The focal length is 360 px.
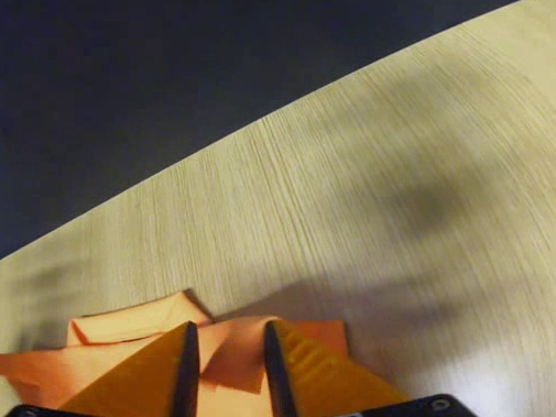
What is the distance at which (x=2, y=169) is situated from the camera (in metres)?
0.24

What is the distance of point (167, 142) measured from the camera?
0.28 m

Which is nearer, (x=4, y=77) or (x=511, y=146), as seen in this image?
(x=4, y=77)

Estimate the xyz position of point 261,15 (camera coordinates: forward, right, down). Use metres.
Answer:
(0.180, -0.005, -0.128)

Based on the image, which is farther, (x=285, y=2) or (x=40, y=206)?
(x=40, y=206)

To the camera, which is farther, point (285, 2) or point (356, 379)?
point (285, 2)

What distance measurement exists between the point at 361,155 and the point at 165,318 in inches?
7.93

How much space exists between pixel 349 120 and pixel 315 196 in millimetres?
73

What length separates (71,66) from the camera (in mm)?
170

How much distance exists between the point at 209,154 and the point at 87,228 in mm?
169

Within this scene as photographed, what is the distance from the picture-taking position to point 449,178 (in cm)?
21.2

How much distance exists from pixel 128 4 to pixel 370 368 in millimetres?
269

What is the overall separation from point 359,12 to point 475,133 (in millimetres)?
121

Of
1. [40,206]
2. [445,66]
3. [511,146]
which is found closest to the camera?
[511,146]

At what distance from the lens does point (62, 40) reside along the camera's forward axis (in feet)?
0.49

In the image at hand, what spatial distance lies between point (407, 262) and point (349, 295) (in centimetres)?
4.2

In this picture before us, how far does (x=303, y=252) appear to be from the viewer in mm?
237

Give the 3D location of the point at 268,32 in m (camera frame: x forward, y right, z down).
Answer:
(0.195, -0.002, -0.123)

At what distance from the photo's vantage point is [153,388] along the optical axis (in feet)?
0.32

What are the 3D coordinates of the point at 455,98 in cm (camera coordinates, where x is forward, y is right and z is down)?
(22.9, 13.6, -8.7)

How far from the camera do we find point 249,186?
0.28m

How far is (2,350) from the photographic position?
322 millimetres

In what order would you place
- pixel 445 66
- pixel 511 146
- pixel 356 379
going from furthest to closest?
pixel 445 66
pixel 511 146
pixel 356 379
